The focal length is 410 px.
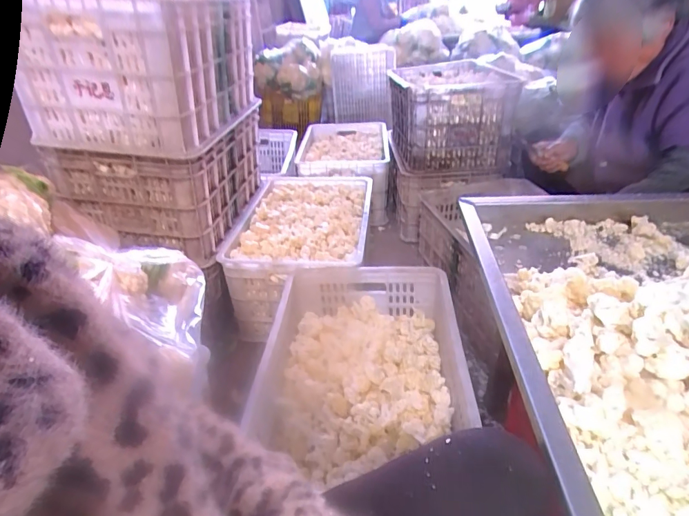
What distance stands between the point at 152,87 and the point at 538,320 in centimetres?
78.1

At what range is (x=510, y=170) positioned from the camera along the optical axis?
4.689 feet

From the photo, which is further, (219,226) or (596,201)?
(219,226)

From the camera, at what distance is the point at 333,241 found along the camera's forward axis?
1114 mm

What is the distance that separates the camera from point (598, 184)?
110.8 cm

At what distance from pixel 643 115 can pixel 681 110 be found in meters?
0.080

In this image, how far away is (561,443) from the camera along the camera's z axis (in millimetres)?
386

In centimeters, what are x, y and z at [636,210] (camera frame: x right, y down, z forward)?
(56.4, -9.3, 80.1)

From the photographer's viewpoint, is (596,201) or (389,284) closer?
(596,201)

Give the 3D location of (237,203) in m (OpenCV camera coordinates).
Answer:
(-0.317, -0.161, 1.229)

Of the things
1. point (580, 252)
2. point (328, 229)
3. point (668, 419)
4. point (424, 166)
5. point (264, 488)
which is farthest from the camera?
point (424, 166)

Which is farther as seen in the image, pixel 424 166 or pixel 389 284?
pixel 424 166

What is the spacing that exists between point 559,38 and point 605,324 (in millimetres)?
2286

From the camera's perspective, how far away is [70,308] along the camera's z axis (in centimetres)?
16.9

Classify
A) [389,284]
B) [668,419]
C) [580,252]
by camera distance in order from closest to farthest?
1. [668,419]
2. [580,252]
3. [389,284]

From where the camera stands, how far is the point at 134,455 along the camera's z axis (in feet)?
0.561

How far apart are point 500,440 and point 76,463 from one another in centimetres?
35.1

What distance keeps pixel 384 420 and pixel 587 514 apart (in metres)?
0.422

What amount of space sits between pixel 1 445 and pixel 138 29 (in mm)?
802

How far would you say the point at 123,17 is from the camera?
72.2 cm

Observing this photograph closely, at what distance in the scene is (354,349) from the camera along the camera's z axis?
86.6 centimetres

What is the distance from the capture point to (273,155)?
205.3 cm

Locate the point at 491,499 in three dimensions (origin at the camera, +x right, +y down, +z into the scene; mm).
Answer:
(124, 204, 351)
